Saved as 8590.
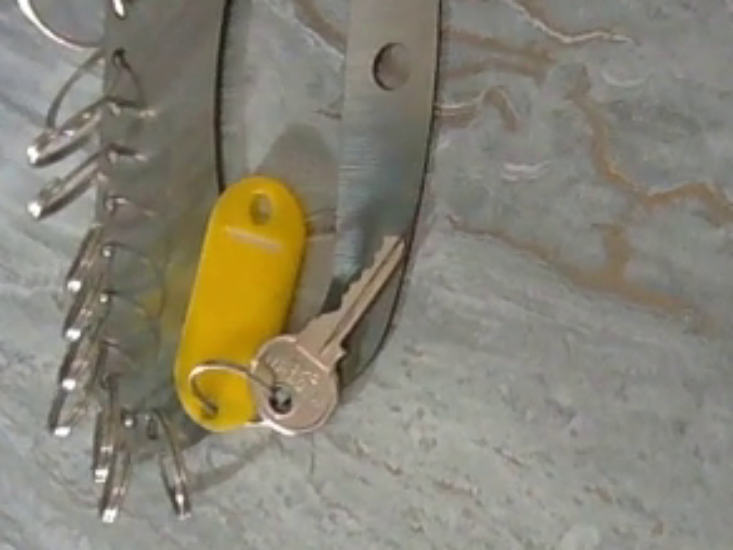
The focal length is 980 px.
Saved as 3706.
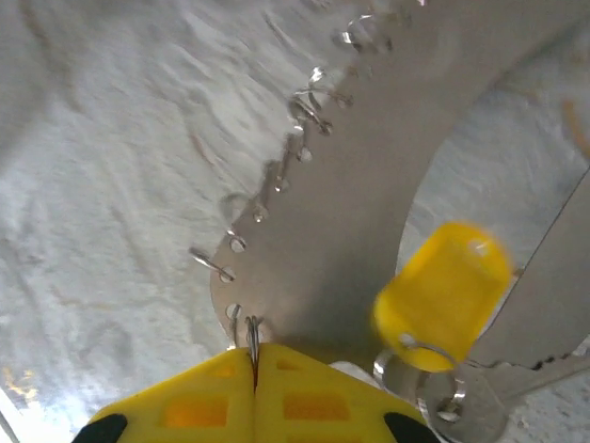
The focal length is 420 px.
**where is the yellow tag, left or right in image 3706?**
right

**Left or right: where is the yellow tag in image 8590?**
left

